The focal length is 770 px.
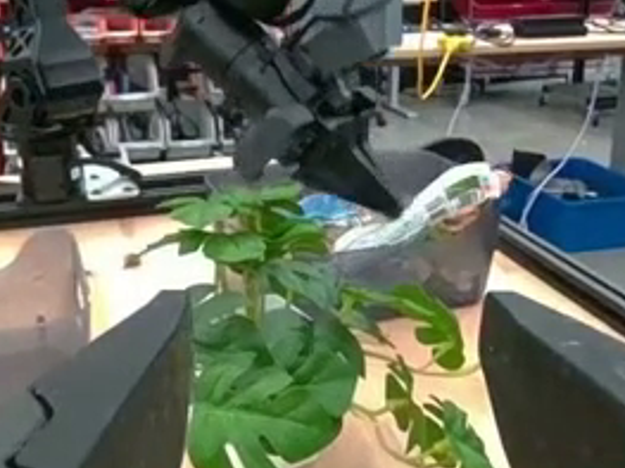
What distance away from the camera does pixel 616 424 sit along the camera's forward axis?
0.250ft

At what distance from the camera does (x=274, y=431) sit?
0.934 ft

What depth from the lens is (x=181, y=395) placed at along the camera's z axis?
0.10 meters

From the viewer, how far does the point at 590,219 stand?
2.71m

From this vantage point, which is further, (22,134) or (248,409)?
(22,134)

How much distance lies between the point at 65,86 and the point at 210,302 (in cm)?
42.8

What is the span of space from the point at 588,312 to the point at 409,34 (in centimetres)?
203.9

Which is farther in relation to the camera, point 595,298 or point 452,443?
point 595,298

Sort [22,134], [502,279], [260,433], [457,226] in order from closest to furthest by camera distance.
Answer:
1. [260,433]
2. [457,226]
3. [502,279]
4. [22,134]

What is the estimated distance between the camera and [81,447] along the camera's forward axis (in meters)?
0.06

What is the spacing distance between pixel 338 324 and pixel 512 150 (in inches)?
126.01

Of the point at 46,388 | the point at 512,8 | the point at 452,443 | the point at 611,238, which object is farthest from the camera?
the point at 512,8

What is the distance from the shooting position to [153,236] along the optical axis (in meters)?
0.68

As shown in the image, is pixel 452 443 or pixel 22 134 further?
pixel 22 134

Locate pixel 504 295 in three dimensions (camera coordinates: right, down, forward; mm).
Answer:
(25, 8, 105)

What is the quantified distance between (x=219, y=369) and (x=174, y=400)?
0.21 m

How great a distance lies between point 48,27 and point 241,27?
21.9 cm

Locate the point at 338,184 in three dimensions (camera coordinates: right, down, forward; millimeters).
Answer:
(17, -36, 543)

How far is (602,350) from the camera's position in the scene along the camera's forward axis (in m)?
0.09

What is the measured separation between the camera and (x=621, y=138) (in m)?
3.08

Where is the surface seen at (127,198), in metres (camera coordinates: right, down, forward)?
(-0.179, -0.035, 0.729)

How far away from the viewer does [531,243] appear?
62.0 cm

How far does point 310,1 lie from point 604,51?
2.29 m
